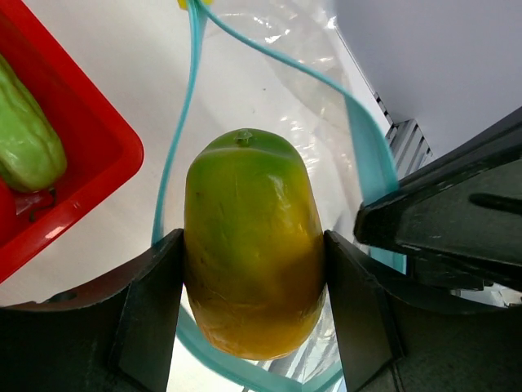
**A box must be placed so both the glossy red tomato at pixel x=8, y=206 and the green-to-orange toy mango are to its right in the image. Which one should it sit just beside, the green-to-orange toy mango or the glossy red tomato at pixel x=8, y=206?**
The glossy red tomato

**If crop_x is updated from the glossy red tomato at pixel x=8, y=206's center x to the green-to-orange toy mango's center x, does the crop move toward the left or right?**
Right

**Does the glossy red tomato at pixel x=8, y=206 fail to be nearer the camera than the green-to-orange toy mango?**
Yes

